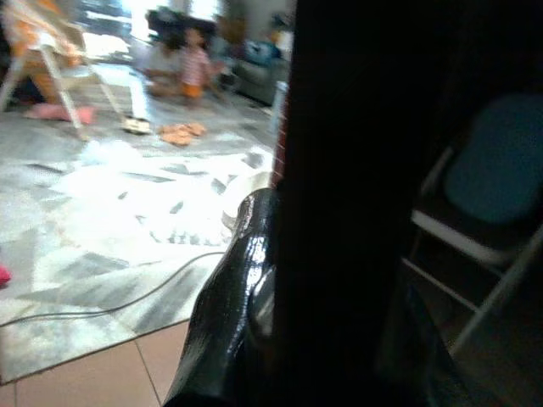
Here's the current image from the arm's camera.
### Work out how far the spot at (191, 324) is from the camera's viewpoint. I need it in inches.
3.2 inches

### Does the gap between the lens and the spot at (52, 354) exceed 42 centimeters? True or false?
true

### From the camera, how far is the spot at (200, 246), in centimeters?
146.2 centimeters

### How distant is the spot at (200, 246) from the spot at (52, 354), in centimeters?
63.6 centimeters

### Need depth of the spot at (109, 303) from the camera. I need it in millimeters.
1132 millimeters

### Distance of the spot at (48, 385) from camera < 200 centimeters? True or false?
true

